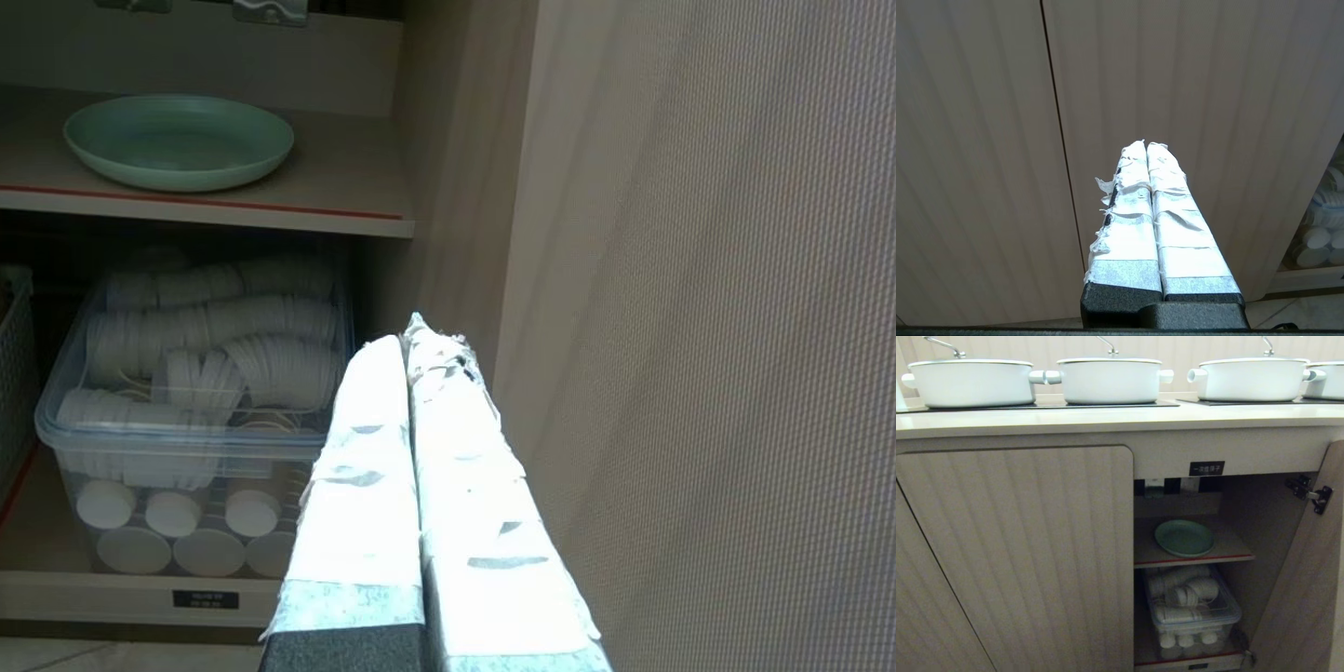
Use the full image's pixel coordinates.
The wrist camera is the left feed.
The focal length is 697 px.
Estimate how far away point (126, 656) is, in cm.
79.5
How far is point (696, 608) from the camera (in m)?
0.211
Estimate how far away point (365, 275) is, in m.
0.852
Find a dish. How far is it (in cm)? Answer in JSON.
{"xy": [179, 138], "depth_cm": 68.2}
